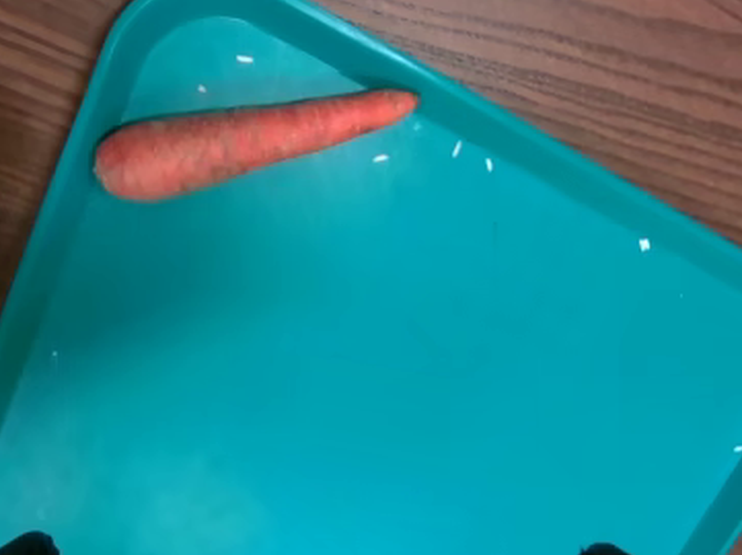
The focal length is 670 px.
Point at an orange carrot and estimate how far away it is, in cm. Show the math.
Pixel: (247, 138)
Opposite edges: (94, 169), (397, 122)
Span in the image = sqrt((397 - 94)^2 + (169 - 122)^2) = 307 px
Actual span: about 12.0 cm
Depth = focal length * actual span / span in the image = 670 * 12.0 / 307 = 26.2 cm
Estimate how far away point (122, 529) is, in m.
0.315
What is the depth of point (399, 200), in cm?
29.5
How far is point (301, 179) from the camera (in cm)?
28.2
